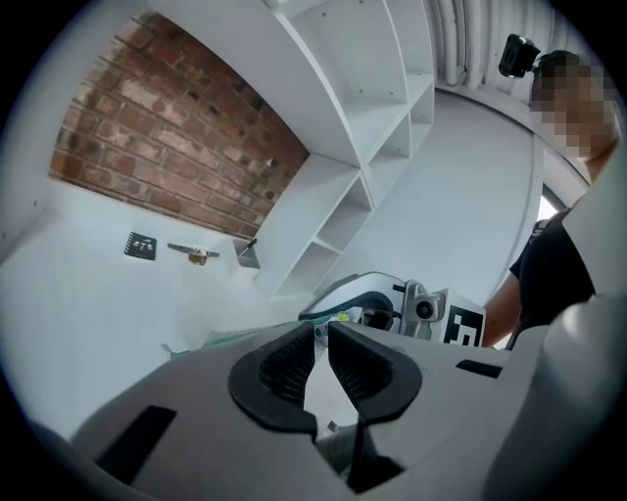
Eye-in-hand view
Along the viewing direction, how far away is point (334, 178), in inches? Roughly is fine. 17 inches.
how far apart point (201, 203) and point (321, 166)
In inches, please. Roughly is fine. 17 inches.
From the camera, how far is point (328, 138), in inches? Roughly is fine. 14 inches.
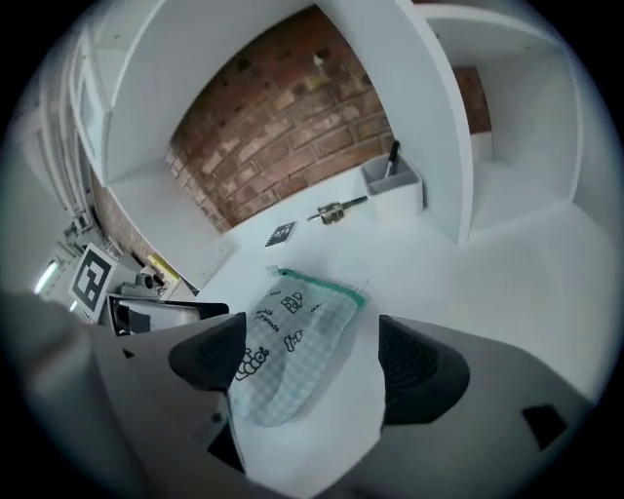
Along the viewing direction, how far away is point (370, 221), in inches? Roughly is fine. 11 inches.
how far apart point (198, 226) and point (220, 216)
In inches, please. Roughly is fine. 5 inches.
From the camera, how far is point (175, 220), in inches? Roughly is fine. 16 inches.
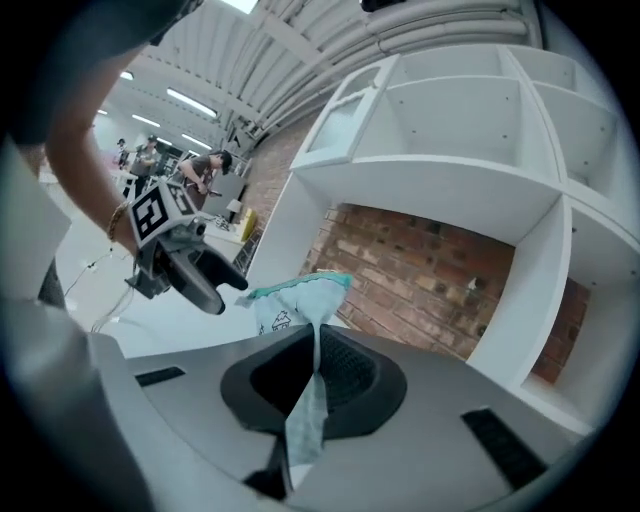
Along the viewing direction, how far away is point (450, 267), in inches? Roughly is fine. 14 inches.
how far apart point (417, 230) and point (245, 240)
In inches, please. Roughly is fine. 55 inches.
From the camera, how far is point (355, 318), in inches? Roughly is fine. 21 inches.
